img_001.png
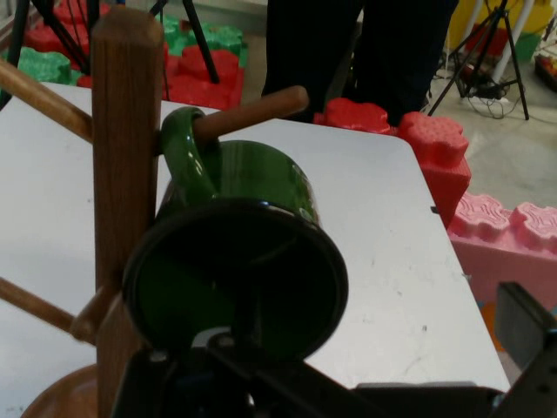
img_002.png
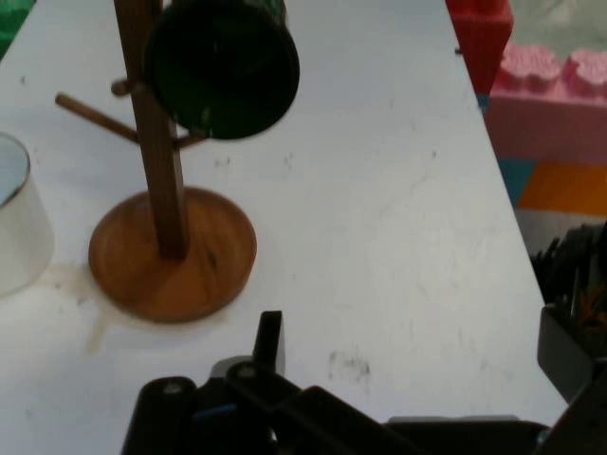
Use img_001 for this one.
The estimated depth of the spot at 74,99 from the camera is 81.9 centimeters.
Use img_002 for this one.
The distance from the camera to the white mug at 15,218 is 46.4 centimeters.
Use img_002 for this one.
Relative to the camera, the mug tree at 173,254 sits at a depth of 51.9 centimeters.
